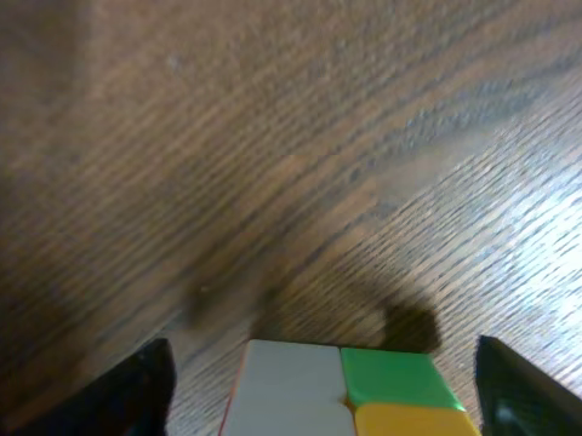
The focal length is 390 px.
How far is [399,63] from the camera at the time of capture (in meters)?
0.097

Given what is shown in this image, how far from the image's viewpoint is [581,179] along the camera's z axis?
0.324ft

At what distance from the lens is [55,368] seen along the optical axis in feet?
0.368

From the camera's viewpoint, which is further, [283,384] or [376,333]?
[376,333]

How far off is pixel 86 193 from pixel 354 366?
8.2cm

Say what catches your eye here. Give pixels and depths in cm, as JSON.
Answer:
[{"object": "color cube", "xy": [348, 390], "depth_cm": 8.5}]

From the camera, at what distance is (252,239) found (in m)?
0.105

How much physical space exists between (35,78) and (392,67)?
0.090m

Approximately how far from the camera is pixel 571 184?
0.099 m

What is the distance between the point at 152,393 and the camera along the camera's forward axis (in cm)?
8.5

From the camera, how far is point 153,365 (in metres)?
0.086

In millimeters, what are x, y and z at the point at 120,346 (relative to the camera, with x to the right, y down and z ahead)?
(-47, 36, 111)

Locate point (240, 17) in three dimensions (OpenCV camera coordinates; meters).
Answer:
(-0.012, -0.050, 0.097)

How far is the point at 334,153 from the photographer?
10.1 cm

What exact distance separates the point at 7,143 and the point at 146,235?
4.2 centimetres

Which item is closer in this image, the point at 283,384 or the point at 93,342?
the point at 283,384

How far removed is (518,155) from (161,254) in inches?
3.83
